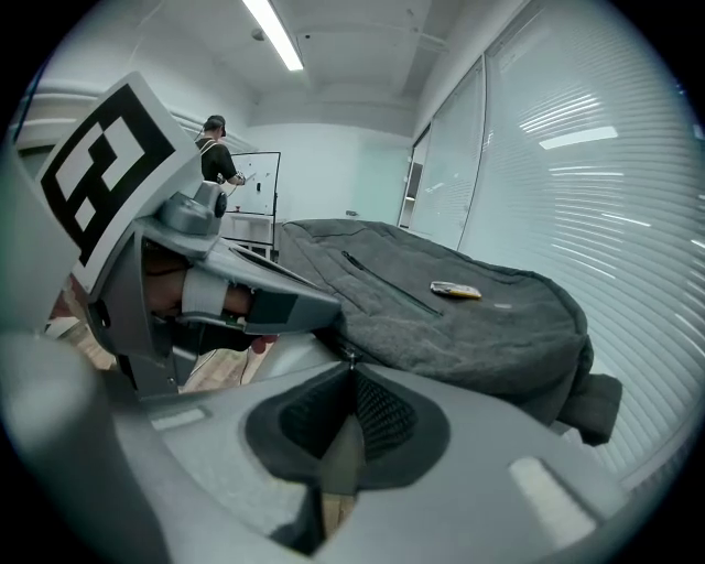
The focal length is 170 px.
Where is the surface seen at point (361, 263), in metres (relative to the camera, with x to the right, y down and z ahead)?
(0.010, -0.028, 0.247)

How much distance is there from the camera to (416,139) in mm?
1996

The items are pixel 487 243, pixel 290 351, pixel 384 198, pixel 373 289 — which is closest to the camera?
pixel 290 351

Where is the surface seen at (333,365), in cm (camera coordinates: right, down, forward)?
(-1.5, 5.6, 10.4)

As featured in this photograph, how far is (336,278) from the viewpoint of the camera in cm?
18.8

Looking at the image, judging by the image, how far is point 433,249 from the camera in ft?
1.117

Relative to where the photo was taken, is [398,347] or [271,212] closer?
[398,347]

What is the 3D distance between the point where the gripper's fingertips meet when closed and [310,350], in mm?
31

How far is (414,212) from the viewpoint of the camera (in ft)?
5.867

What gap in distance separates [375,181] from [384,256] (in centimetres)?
280.5

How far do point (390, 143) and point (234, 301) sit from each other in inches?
128.74

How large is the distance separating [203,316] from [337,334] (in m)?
0.089

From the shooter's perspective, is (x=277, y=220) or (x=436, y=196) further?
(x=277, y=220)

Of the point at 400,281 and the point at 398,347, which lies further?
the point at 400,281

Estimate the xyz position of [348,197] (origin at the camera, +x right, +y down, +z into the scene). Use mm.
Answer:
(-111, -1449, 2650)

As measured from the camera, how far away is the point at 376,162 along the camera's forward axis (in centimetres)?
240.6

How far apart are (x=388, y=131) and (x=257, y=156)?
2.135 meters

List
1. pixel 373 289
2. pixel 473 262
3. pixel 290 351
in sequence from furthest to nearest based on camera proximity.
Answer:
pixel 473 262
pixel 373 289
pixel 290 351

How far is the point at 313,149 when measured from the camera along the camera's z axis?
7.795 ft

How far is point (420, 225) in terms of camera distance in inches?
61.63

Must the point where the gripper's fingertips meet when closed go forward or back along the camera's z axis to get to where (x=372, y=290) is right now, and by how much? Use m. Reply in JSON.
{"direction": "forward", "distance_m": 0.070}

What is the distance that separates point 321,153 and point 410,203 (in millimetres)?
1753

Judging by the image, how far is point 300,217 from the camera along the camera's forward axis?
2.818 metres

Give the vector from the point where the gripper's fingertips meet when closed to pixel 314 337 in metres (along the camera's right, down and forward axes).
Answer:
(-0.027, -0.007, 0.026)

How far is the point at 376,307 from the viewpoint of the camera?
14.9 centimetres

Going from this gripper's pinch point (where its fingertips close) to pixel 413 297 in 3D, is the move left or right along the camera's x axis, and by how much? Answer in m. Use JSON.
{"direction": "right", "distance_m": 0.078}

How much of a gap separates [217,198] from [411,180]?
2.994m
